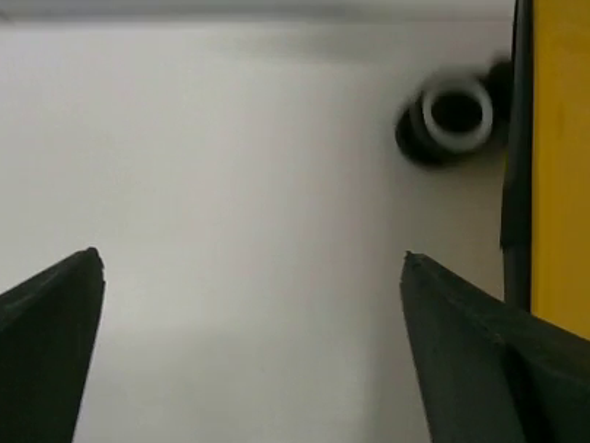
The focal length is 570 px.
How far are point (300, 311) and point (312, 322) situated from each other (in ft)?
0.034

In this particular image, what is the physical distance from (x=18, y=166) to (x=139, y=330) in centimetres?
14.1

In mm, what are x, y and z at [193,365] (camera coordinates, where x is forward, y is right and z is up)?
(349, -62, -87)

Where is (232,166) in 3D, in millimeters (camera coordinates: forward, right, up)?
(389, -43, 38)

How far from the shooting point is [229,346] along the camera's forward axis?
354 mm

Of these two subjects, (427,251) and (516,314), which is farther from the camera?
(427,251)

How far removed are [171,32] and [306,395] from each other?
0.275 meters

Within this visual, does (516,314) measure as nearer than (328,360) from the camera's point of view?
Yes

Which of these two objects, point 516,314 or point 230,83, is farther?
point 230,83

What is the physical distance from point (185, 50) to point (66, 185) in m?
0.131

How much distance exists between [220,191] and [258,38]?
12.5 cm

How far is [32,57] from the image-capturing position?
0.406 meters

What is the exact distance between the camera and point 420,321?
5.31 inches

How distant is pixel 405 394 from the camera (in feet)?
1.160

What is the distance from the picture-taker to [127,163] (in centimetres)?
38.5

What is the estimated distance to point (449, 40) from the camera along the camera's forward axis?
1.413 ft

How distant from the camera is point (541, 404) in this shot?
0.076m

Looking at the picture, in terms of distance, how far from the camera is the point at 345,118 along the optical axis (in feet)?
1.331

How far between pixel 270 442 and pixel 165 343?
8.6 centimetres

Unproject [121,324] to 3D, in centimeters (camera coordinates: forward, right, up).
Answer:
(35.3, -10.7, -6.3)

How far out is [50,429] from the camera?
115 mm
